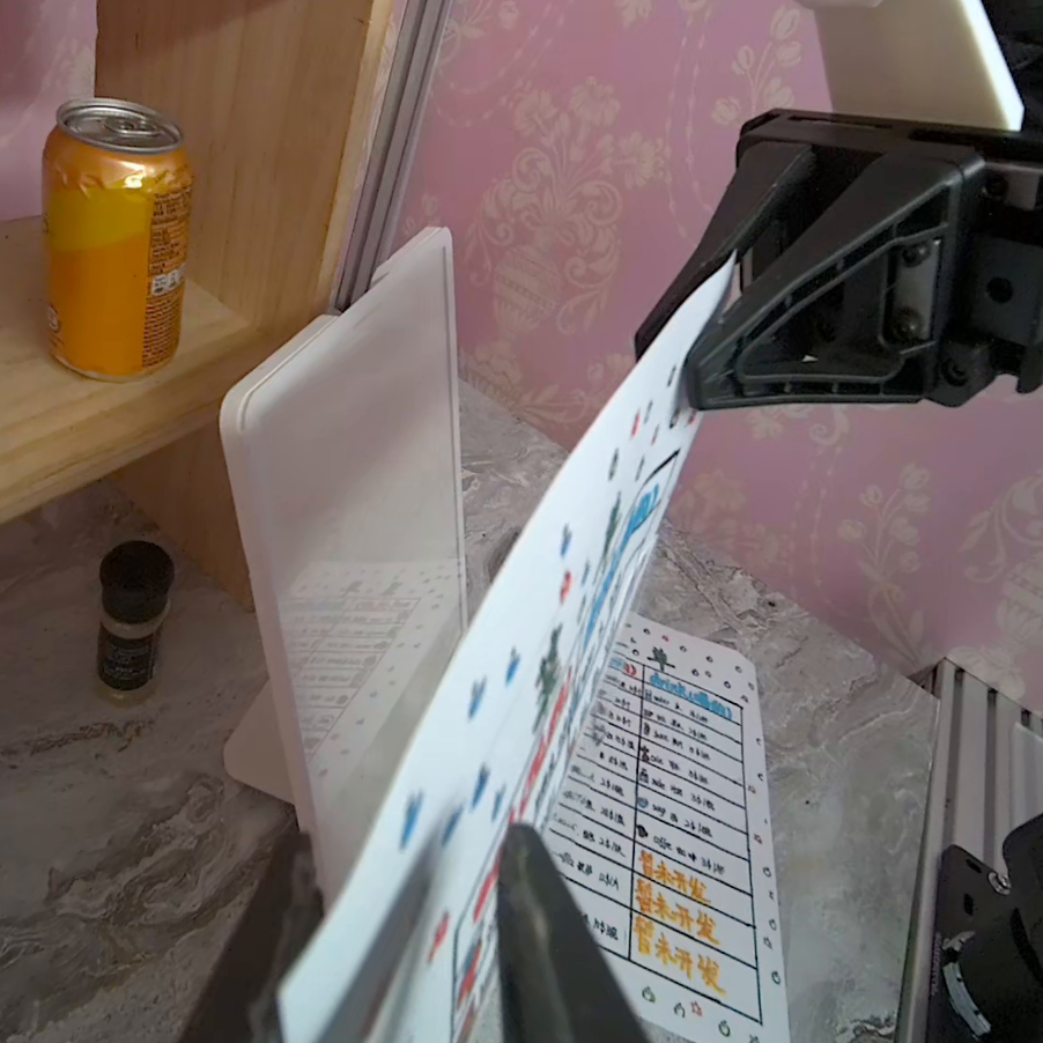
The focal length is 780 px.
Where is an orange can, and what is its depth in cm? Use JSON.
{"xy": [115, 161], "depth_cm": 32.9}
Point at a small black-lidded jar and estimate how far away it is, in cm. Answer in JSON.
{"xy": [138, 566], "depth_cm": 45.5}
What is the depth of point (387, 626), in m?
0.451
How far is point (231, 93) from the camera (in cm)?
41.9
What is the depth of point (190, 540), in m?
0.596
